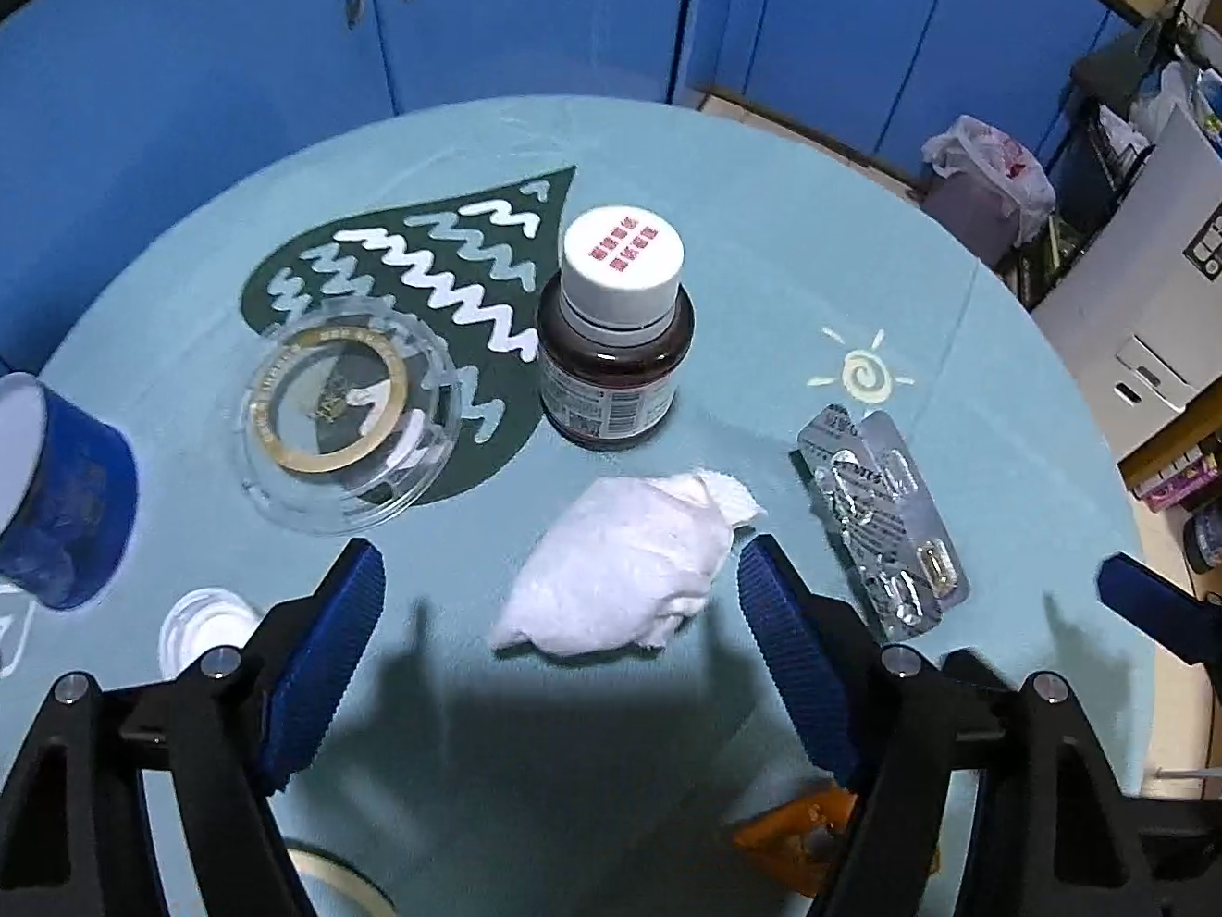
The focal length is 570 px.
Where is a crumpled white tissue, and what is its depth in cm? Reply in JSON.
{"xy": [624, 563], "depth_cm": 13.1}
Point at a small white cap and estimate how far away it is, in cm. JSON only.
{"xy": [208, 632], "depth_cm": 14.4}
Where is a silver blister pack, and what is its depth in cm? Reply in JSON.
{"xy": [883, 521], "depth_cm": 15.6}
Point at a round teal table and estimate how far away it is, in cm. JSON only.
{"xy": [749, 257], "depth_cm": 22.9}
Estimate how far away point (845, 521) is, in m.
0.16
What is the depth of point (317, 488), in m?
0.17
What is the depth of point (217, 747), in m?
0.05
